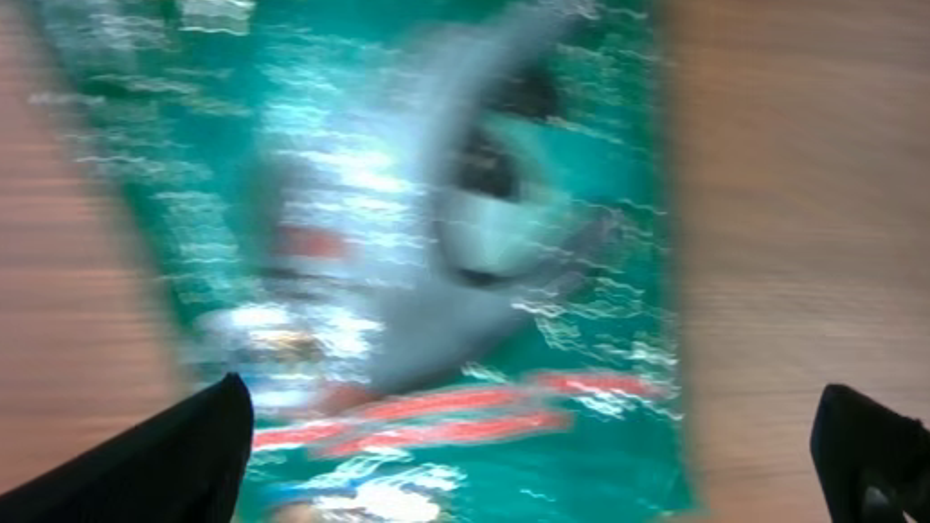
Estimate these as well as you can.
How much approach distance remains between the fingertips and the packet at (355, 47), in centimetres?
around 7.0 cm
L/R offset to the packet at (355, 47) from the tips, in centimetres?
4.3 cm left
